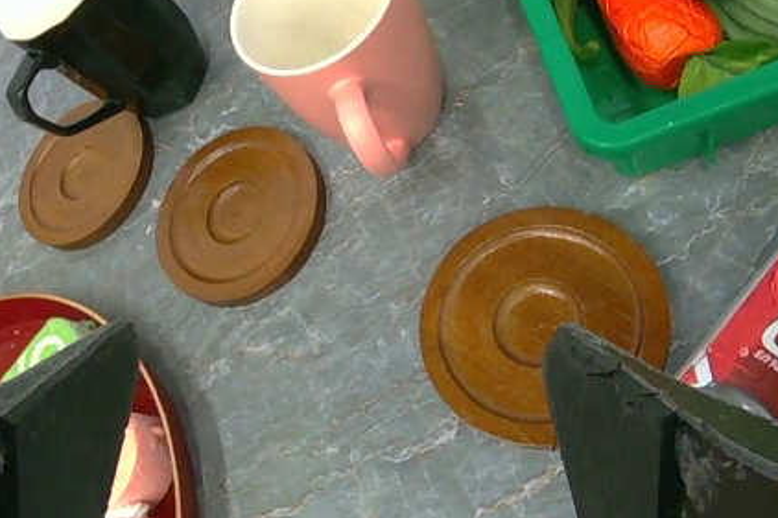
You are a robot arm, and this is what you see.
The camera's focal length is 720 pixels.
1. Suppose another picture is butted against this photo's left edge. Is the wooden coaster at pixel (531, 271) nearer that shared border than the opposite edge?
No
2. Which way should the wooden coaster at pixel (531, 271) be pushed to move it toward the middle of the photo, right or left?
Left
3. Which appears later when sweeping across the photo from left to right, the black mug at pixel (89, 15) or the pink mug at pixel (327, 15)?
The pink mug
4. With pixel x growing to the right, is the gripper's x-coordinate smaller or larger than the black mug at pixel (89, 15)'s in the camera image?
Larger
